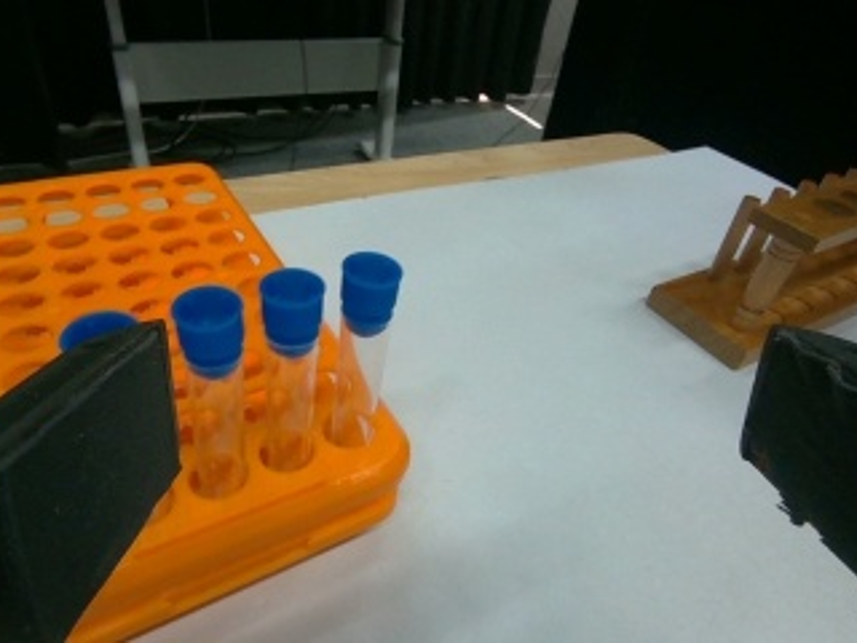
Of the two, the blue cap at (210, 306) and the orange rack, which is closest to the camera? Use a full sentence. Checking the blue cap at (210, 306) against the orange rack, the one with less depth is the blue cap.
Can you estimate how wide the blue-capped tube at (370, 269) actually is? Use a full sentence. The real-world width of the blue-capped tube at (370, 269) is close to 1.3 centimeters.
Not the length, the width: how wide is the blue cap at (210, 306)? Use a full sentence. The true width of the blue cap at (210, 306) is 1.4 centimeters.
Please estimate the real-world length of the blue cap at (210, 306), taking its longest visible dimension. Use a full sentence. The overall length of the blue cap at (210, 306) works out to 2.2 centimeters.
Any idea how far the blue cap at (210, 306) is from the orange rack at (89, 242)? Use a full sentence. The segment joining the blue cap at (210, 306) and the orange rack at (89, 242) has a length of 16.7 centimeters.
